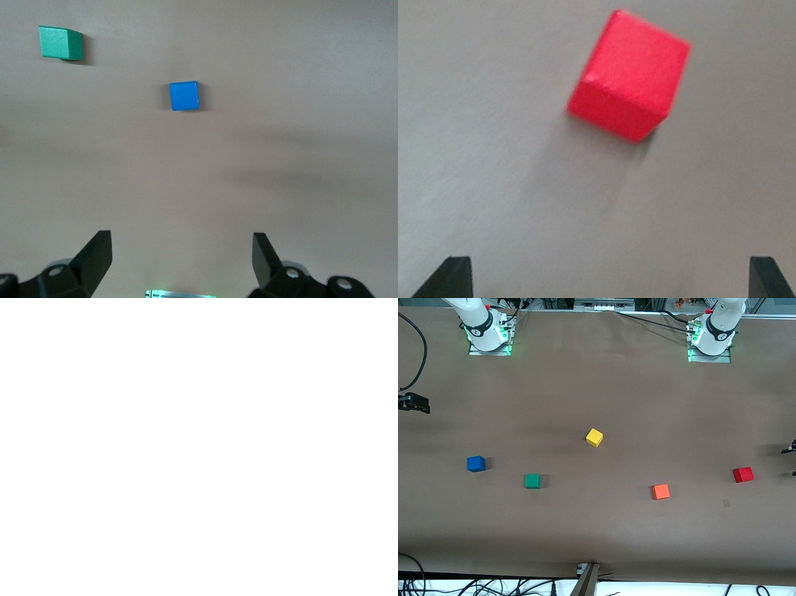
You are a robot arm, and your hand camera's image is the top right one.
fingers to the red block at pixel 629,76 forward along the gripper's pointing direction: 8.6 centimeters
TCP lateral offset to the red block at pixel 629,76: 0.4 centimeters to the right
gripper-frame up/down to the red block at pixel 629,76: 6.2 centimeters up
